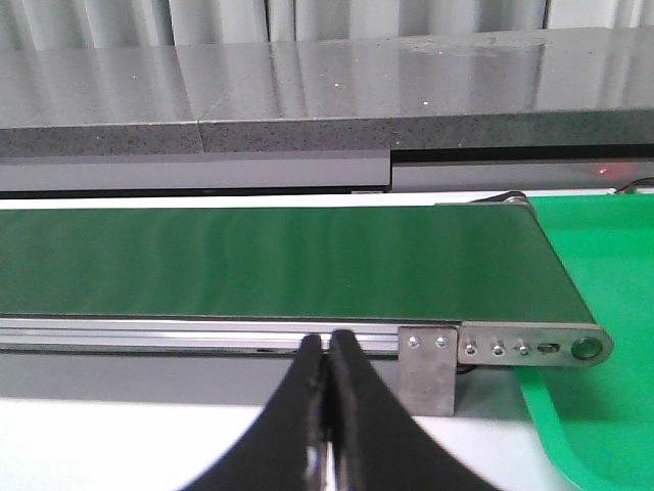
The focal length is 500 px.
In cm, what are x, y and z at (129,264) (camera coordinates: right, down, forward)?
(-14.5, 2.1, 36.1)

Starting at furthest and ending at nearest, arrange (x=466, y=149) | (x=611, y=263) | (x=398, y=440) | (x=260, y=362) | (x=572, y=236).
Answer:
(x=466, y=149)
(x=572, y=236)
(x=611, y=263)
(x=260, y=362)
(x=398, y=440)

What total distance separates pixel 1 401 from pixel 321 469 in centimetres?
37.5

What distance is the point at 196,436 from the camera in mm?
317

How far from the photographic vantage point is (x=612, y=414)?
0.300m

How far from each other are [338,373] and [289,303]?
0.714 feet

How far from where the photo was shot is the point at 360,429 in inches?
2.99

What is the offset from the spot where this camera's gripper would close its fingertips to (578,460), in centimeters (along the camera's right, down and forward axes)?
(11.9, 7.7, 12.7)

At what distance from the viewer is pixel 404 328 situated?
0.933ft

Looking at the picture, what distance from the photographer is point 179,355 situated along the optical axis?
380mm

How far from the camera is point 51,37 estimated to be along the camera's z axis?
1066 millimetres

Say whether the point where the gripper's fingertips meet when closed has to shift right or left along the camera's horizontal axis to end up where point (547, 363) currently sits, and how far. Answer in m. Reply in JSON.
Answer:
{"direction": "right", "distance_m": 0.119}

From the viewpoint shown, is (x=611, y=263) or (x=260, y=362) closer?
(x=260, y=362)

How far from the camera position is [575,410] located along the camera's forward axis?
12.00 inches

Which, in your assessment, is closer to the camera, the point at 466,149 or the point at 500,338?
the point at 500,338

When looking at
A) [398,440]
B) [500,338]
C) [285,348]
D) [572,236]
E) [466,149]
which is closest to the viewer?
[398,440]

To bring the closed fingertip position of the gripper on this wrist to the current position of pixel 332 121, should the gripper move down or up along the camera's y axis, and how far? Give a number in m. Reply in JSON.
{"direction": "up", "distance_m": 0.158}

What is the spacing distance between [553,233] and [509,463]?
0.267 m

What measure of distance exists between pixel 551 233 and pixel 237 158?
353 millimetres

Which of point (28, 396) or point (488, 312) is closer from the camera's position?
point (488, 312)

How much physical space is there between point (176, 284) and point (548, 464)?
0.249m

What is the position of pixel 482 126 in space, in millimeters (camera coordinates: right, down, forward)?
(164, -117, 544)

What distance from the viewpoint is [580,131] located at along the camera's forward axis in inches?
21.14

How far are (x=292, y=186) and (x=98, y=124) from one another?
0.233 meters

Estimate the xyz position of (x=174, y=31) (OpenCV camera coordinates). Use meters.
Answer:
(-0.327, -0.425, 1.053)

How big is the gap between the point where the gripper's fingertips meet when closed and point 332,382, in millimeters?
26

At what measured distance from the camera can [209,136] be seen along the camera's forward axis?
0.574 meters
